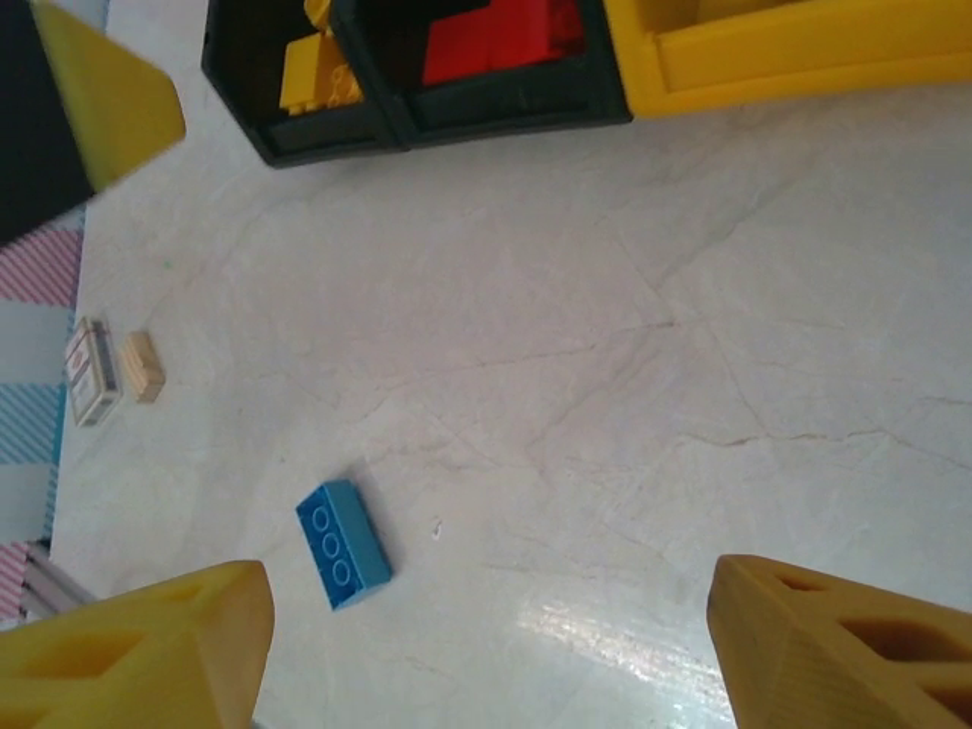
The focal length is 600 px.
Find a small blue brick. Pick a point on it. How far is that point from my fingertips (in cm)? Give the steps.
Where the fingertips would meet: at (488, 591), depth ≈ 9.3 cm
Small blue brick: at (345, 547), depth ≈ 32.3 cm
Ahead = object depth − fingertip depth = 32.3 − 9.3 = 23.0 cm
Right of the fingertips ≈ -7.4 cm
Down from the fingertips ≈ 6.3 cm
Distance = √(ahead² + right² + down²) = √(23.0² + (-7.4)² + 6.3²) = 25.0 cm
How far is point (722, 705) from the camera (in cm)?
22.5
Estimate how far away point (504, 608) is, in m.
0.28
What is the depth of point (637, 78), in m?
0.22
